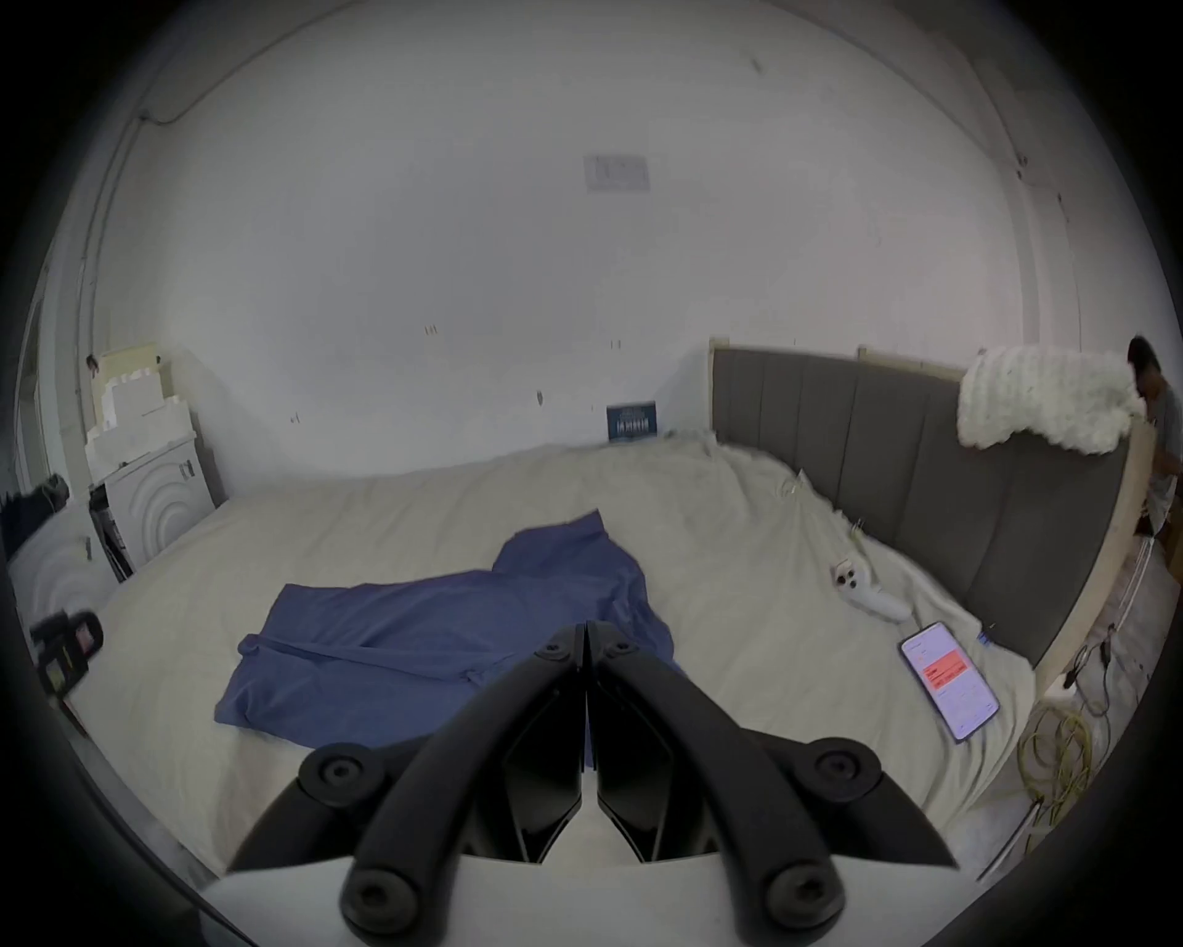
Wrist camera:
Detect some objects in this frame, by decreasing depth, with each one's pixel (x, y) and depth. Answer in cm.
1. dark blue box: [633, 421], 121.6 cm
2. white handheld device: [853, 580], 37.5 cm
3. blue folded shirt: [372, 665], 35.4 cm

